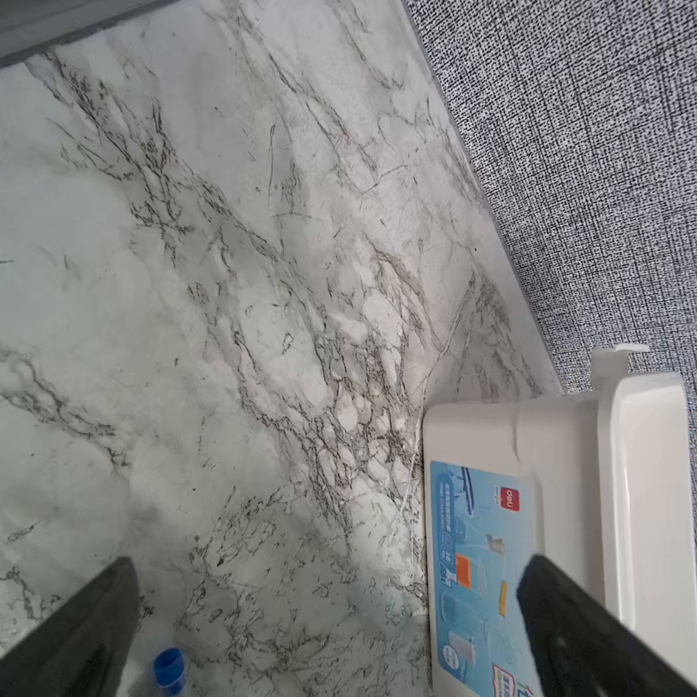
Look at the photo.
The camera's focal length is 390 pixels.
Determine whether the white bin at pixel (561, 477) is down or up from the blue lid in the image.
up
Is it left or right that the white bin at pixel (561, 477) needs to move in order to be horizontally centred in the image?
left
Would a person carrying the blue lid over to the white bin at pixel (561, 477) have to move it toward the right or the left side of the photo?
right
